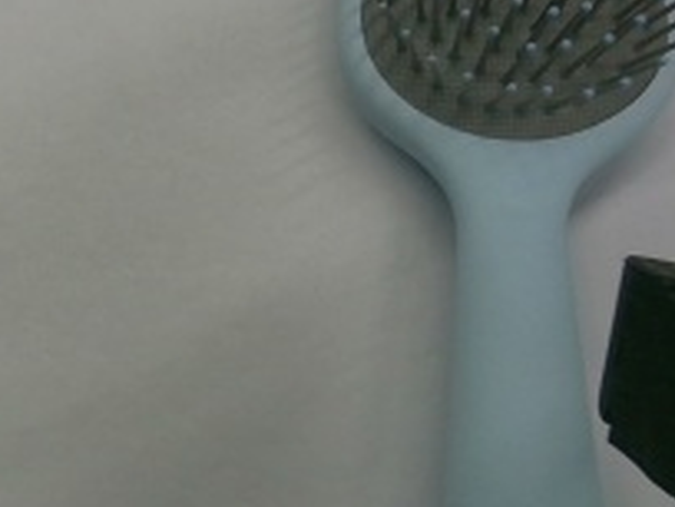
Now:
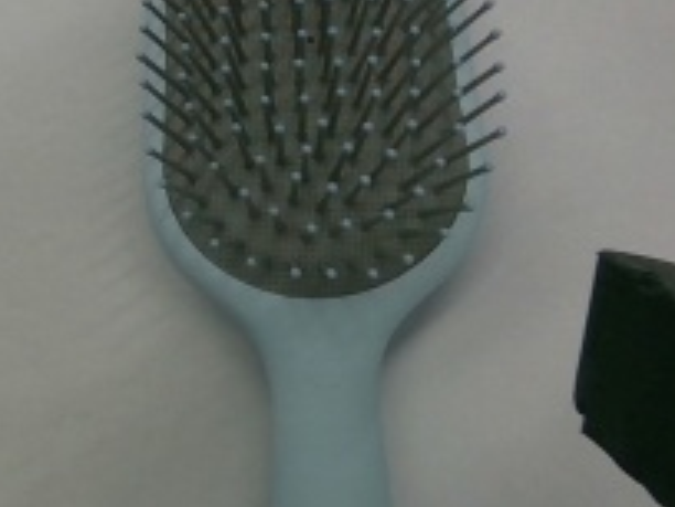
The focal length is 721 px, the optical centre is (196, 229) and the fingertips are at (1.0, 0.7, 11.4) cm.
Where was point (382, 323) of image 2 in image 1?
[576, 168]
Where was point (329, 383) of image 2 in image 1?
[519, 229]
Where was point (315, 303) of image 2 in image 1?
[510, 144]
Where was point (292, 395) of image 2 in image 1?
[480, 232]
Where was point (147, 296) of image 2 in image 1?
[325, 153]
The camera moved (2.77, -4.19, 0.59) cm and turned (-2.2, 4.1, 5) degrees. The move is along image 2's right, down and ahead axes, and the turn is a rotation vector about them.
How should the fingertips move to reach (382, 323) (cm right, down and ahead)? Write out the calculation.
In image 1: (576, 168)
Lens distortion: small
Without the rotation = (576, 168) rotated by (2.2, -4.1, -5) degrees = (506, 113)
Parallax in y = 113 - 323 = -210 px
Pixels from centre = 113 - 229 = -116 px
Depth = (focal length * move down - pixels from centre * move ahead) / parallax = (721 * (-4.19) - (-116) * 0.59) / (-210) = (-3020.99 - (-68.44)) / (-210) = -2952.55 / (-210) = 14.1 cm
Right of the camera = (x - centre x) * depth / focal length = (382 - 196) * 14.1 / 721 = 3.6 cm
Down from the camera = (y - centre y) * depth / focal length = (323 - 229) * 14.1 / 721 = 1.8 cm
From the fingertips = (right, down, depth) - fingertips = (3.6, 1.8, 14.1) - (1.0, 0.7, 11.4) = (2.6, 1.1, 2.7) cm
Would the fingertips close on that exact spot? no
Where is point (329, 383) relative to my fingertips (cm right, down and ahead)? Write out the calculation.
In image 1: (519, 229)
Lens distortion: small
Without the rotation = (519, 229) rotated by (2.2, -4.1, -5) degrees = (457, 177)
Parallax in y = 177 - 383 = -206 px
Pixels from centre = 177 - 229 = -52 px
Depth = (focal length * move down - pixels from centre * move ahead) / parallax = (721 * (-4.19) - (-52) * 0.59) / (-206) = (-3020.99 - (-30.68)) / (-206) = -2990.31 / (-206) = 14.5 cm
Right of the camera = (x - centre x) * depth / focal length = (329 - 196) * 14.5 / 721 = 2.7 cm
Down from the camera = (y - centre y) * depth / focal length = (383 - 229) * 14.5 / 721 = 3.1 cm
From the fingertips = (right, down, depth) - fingertips = (2.7, 3.1, 14.5) - (1.0, 0.7, 11.4) = (1.7, 2.4, 3.1) cm
Would the fingertips close on that exact spot? no
